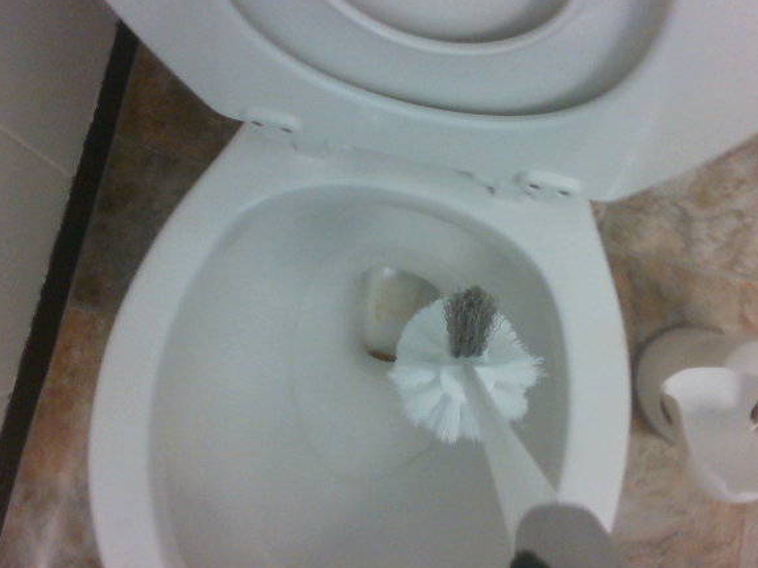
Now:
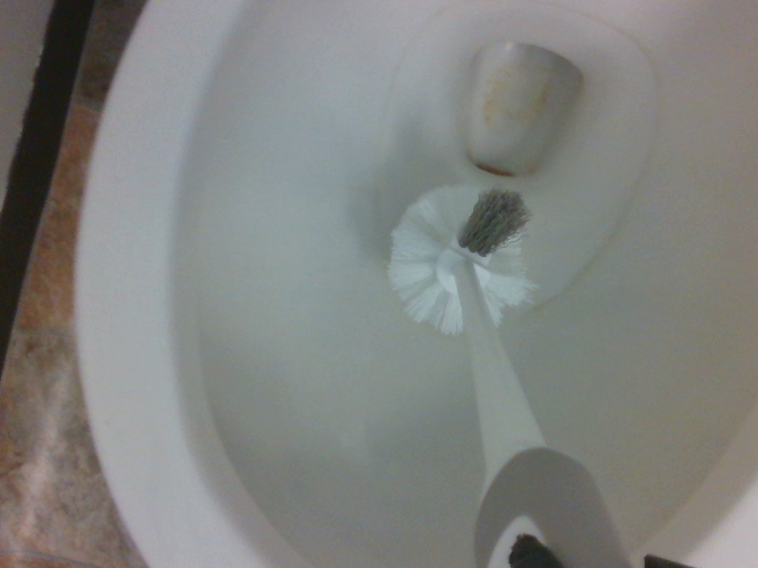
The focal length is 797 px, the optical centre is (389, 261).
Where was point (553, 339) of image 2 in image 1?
[413, 480]
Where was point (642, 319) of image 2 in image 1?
[467, 465]
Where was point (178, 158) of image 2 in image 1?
[154, 380]
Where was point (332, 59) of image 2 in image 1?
[257, 296]
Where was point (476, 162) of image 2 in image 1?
[370, 350]
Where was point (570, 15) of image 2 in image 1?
[419, 256]
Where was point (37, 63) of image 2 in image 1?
[45, 282]
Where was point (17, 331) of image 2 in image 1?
[18, 484]
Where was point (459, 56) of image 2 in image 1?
[350, 278]
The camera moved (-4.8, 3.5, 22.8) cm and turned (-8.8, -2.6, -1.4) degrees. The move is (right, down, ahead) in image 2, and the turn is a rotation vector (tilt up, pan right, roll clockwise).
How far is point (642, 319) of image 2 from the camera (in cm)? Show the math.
Match in image 1: (467, 465)
Lens distortion: small
With the camera's turn undone = (467, 465) rotated by (8.8, 2.6, 1.4) degrees = (498, 341)
Disparity in x = 498 - 642 = -144 px
Pixels from centre = 498 - 389 = 109 px
Depth = (focal length × move right - pixels from centre × move ahead) / disparity = (797 × (-4.8) - 109 × 22.8) / (-144) = (-3825.6 - 2485.2) / (-144) = -6310.8 / (-144) = 43.8 cm
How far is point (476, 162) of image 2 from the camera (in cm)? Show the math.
Match in image 1: (370, 350)
Lens distortion: small
With the camera's turn undone = (370, 350) rotated by (8.8, 2.6, 1.4) degrees = (406, 227)
Disparity in x = 406 - 476 = -70 px
Pixels from centre = 406 - 389 = 17 px
Depth = (focal length × move right - pixels from centre × move ahead) / disparity = (797 × (-4.8) - 17 × 22.8) / (-70) = (-3825.6 - 387.6) / (-70) = -4213.2 / (-70) = 60.2 cm
